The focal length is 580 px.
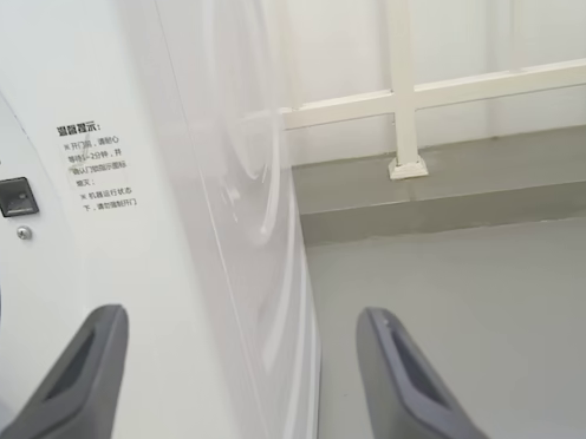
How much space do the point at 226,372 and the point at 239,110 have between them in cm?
19.8

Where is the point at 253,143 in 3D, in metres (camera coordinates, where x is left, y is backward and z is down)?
(0.033, -0.475, -0.062)

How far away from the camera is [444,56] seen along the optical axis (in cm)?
104.8

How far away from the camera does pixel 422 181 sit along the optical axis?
1.090m

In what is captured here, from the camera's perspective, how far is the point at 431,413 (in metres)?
0.078

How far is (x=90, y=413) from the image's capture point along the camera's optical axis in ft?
0.256

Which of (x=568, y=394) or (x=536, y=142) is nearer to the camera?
(x=568, y=394)

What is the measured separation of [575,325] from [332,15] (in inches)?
24.28

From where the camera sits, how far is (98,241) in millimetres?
290

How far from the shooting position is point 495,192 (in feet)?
3.368

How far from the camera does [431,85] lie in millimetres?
1039

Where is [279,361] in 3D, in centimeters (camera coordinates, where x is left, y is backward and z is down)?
(1.2, -49.6, 12.3)

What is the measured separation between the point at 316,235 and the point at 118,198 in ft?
2.670

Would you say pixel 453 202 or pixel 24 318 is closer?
pixel 24 318

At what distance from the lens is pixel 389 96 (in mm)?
1039

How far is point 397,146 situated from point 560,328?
1.366 ft

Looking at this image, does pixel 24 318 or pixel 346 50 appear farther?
pixel 346 50

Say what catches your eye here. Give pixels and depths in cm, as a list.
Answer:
- washing machine (167, 19): 29.4 cm
